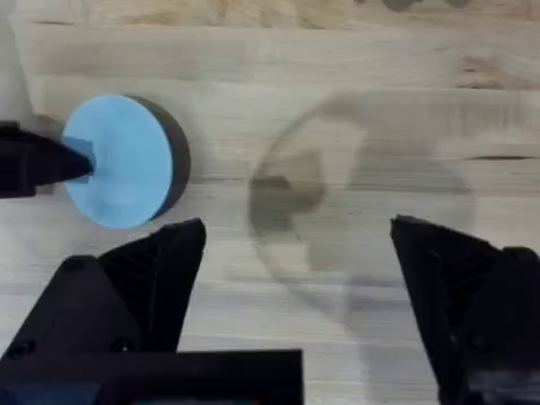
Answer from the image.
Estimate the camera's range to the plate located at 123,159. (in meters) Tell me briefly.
Roughly 0.362 meters.
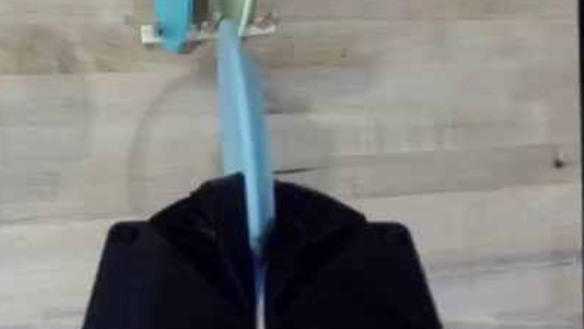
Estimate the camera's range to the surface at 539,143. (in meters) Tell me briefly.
Roughly 0.609 meters.
